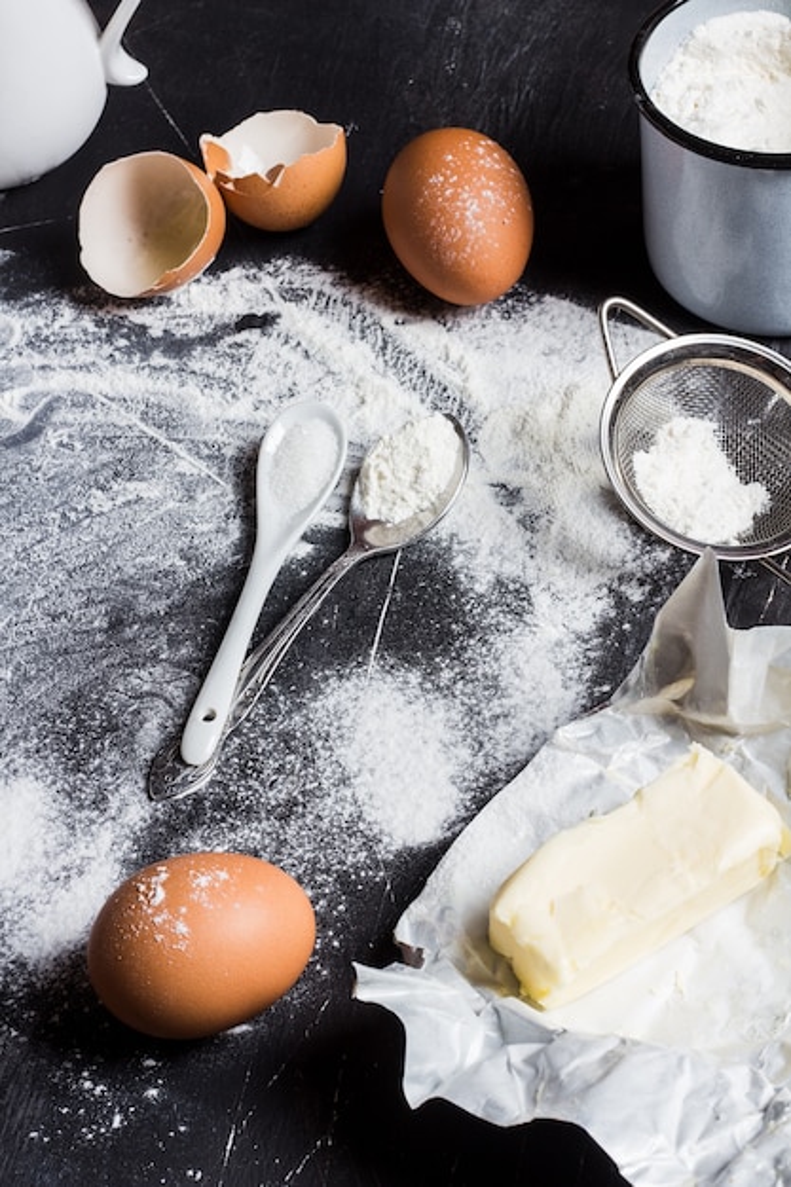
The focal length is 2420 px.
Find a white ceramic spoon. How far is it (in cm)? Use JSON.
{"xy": [279, 528], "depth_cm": 66.4}
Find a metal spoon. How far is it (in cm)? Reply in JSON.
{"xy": [300, 615], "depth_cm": 64.8}
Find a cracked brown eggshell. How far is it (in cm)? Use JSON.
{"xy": [148, 224], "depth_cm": 72.1}
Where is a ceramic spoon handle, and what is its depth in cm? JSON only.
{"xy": [228, 660], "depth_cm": 63.7}
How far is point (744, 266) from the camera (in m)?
0.666
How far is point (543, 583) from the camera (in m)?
0.651
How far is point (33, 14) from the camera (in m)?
0.693
